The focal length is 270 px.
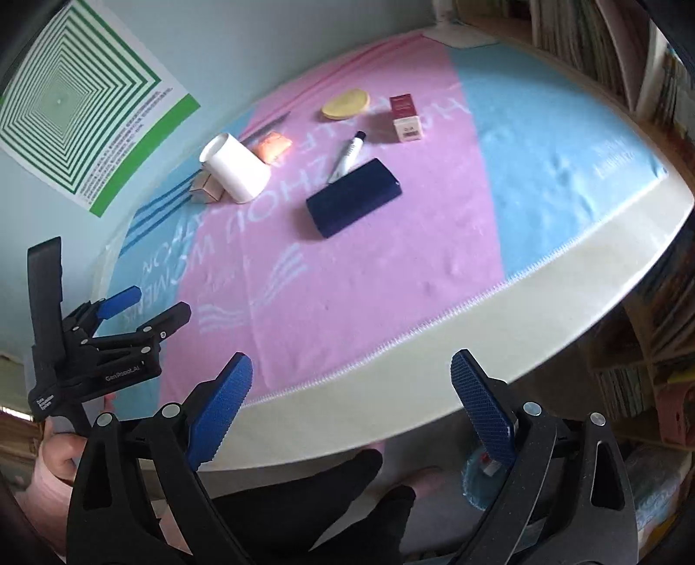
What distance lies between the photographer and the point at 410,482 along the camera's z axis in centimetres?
72.2

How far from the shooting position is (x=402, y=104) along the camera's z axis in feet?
0.875

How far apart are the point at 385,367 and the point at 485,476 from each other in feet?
2.555

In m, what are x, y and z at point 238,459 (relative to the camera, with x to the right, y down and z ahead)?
(-0.122, 0.190, 0.223)

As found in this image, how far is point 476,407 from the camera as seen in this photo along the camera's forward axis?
0.084 metres

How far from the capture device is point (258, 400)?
0.236m

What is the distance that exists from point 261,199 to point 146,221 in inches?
15.90

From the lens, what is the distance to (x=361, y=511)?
0.756m

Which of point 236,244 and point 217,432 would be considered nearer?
point 217,432

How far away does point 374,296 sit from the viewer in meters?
0.231

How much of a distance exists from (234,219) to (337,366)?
0.819 feet

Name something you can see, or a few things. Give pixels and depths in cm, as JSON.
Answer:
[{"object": "table", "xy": [521, 313], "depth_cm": 18.2}]

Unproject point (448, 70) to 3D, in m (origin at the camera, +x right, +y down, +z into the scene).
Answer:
(0.160, -0.347, 0.308)

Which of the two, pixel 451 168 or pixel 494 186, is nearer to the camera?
pixel 494 186

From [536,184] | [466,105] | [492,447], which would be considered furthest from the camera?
[466,105]

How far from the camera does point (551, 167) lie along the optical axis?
0.668 feet

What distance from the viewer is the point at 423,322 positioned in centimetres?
20.9

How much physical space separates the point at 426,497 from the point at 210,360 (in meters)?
0.928
